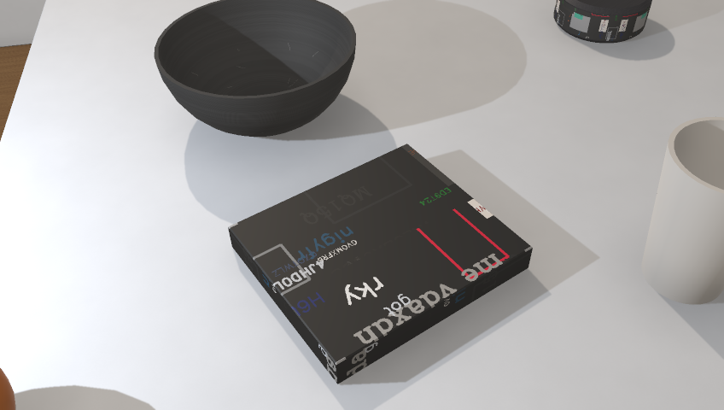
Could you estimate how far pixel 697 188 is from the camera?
14.04 inches

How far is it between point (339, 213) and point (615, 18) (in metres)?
0.340

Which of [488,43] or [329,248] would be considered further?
[488,43]

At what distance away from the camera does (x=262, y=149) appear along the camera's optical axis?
53.4 centimetres

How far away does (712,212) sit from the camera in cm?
36.0

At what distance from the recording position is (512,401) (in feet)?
1.225

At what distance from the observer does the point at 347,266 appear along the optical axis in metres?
0.418

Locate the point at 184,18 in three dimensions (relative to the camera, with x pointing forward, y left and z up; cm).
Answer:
(55.8, 14.4, 15.1)

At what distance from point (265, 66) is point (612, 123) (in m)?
0.293

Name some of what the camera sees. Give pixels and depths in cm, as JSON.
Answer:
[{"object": "box", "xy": [376, 257], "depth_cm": 42.3}]

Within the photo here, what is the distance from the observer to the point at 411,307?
0.395 meters

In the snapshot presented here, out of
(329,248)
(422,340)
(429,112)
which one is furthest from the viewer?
(429,112)

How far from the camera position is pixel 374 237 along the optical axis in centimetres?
43.6

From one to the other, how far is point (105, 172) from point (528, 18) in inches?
16.54

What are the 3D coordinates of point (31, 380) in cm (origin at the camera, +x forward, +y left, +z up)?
(38.9, 18.7, -9.9)

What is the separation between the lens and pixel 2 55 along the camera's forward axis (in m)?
2.088

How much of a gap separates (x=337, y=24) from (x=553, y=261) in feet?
0.856

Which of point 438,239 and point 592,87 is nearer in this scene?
point 438,239
